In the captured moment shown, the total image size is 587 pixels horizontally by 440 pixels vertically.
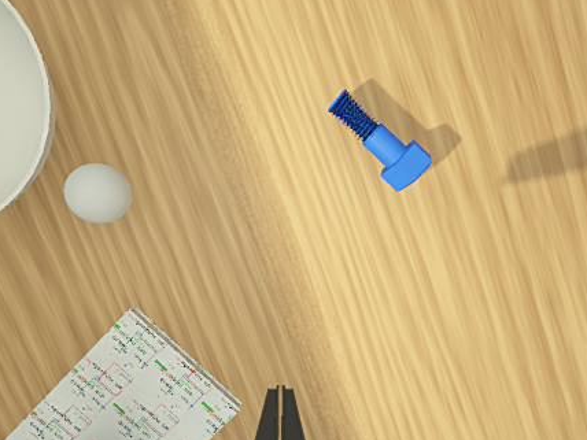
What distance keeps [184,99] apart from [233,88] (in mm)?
39

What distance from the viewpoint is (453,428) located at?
0.880 ft

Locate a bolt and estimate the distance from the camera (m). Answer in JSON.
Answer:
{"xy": [383, 144], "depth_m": 0.239}

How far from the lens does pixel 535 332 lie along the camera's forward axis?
0.272 metres

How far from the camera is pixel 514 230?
0.886 feet

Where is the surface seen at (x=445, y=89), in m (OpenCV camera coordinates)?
(0.116, -0.098, 0.266)

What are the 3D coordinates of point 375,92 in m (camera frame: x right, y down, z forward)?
(0.062, -0.096, 0.263)

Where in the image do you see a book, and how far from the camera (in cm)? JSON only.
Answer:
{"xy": [121, 411], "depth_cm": 24.2}

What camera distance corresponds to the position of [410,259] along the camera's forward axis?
26.5 cm

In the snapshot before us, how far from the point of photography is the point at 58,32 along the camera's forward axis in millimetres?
250

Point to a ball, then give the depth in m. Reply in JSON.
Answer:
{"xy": [98, 193], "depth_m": 0.212}

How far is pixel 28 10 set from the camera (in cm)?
24.8

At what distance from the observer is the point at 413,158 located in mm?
233

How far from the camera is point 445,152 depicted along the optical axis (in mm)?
267
